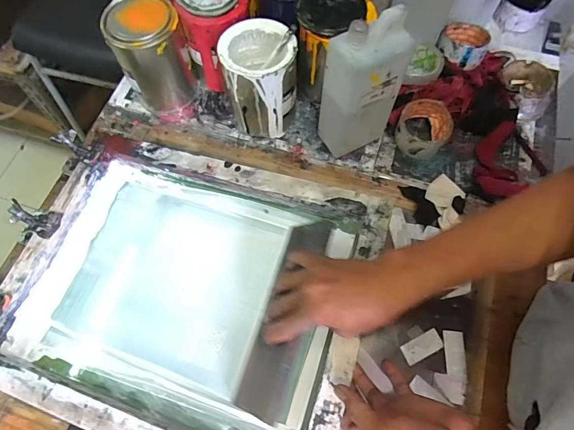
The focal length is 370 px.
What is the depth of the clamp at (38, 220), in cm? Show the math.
Edges: (7, 210), (59, 226)
Physical size: about 7.5 cm
Size in the image = sqrt((59 - 7)^2 + (226 - 210)^2) = 54 px
Depth = focal length * physical size / size in the image = 370 * 7.5 / 54 = 51.4 cm
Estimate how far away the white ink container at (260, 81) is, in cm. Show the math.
Edges: (257, 17), (257, 137)
Physical size: about 19.0 cm
Size in the image = 137 - 17 = 120 px
Depth = focal length * physical size / size in the image = 370 * 19.0 / 120 = 58.6 cm
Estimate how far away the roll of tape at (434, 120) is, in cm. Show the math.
Edges: (424, 98), (424, 160)
Physical size: about 10.1 cm
Size in the image = 160 - 98 = 62 px
Depth = focal length * physical size / size in the image = 370 * 10.1 / 62 = 60.3 cm
